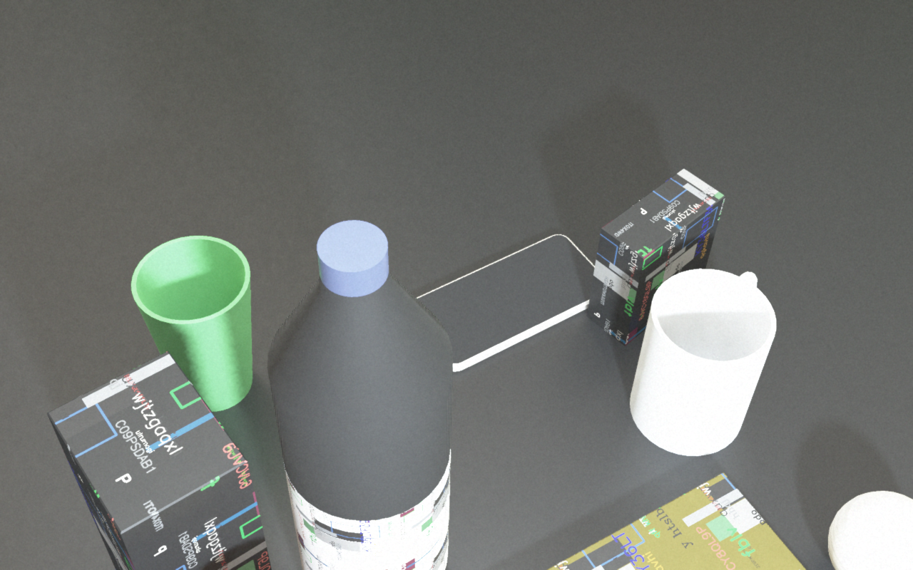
Input: Please tell me the depth of the cup seen at column 196, row 293 as seen from the camera.
Output: It's roughly 793 millimetres from the lens.
Input: How far off is the mug seen at column 692, row 386 from whoever took this picture?
Output: 733 millimetres, roughly.
Input: Estimate the real-world distance between the mug seen at column 692, row 386 and the cup seen at column 196, row 293.
Output: Approximately 339 millimetres.
Input: How far is the box seen at column 651, row 251 from me, looking through this camera?
Output: It's roughly 780 millimetres from the lens.
Input: What depth would a depth sensor at the camera report for the spot at pixel column 162, row 326?
Output: Somewhere near 721 millimetres.
